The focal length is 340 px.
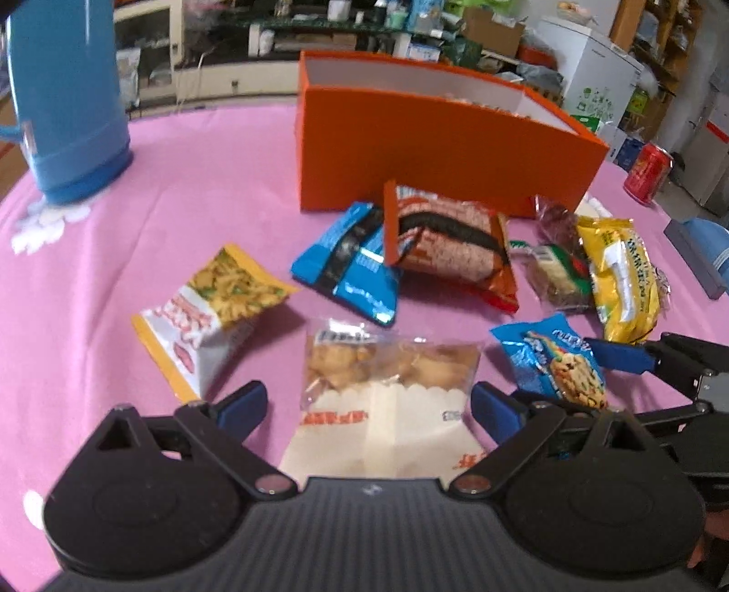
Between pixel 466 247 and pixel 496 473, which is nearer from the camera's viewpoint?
pixel 496 473

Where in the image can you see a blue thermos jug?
[63,95]

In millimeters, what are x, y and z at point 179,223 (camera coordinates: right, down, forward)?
(-155, -63, 229)

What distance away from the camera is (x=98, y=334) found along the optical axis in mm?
157

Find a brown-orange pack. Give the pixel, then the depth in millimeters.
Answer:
[449,246], 190 millimeters

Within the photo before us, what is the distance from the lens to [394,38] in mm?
1221

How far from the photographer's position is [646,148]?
0.41 meters

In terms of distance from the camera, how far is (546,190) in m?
0.28

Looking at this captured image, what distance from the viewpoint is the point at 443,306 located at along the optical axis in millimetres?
218

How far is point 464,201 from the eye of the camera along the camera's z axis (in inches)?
10.96

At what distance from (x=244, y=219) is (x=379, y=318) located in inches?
5.34

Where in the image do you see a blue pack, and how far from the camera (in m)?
(351, 269), 0.201 m

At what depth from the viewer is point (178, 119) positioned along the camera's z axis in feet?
1.18

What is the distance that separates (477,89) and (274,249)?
321 millimetres

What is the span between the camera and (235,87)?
1168mm

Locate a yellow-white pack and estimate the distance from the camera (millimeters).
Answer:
[210, 310], 154 millimeters

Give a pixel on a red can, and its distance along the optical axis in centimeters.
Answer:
(646, 171), 42.6 centimeters

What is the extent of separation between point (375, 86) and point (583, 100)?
1.85 meters

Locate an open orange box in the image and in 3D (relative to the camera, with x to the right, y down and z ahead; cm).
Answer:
(437, 150), at (4.6, -11.4, 23.3)

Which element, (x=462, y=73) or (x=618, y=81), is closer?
(x=462, y=73)

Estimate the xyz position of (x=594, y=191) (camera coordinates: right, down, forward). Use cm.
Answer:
(33.8, -17.3, 42.4)

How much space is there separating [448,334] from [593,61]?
2.03 metres

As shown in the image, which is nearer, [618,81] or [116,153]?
[116,153]
